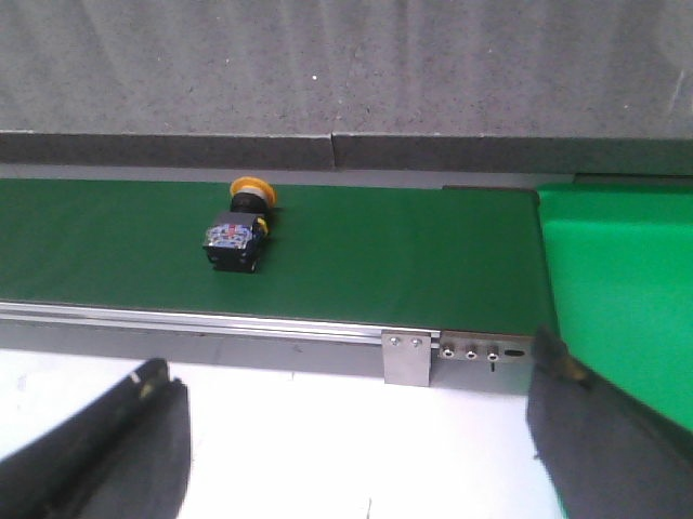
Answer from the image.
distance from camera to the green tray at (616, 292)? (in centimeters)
Roughly 45.0 centimeters.

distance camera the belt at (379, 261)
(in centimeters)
Maybe 40.5 centimeters.

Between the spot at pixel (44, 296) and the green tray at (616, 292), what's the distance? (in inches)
About 17.9 inches, straight-line.

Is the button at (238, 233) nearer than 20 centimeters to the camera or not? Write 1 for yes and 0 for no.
0

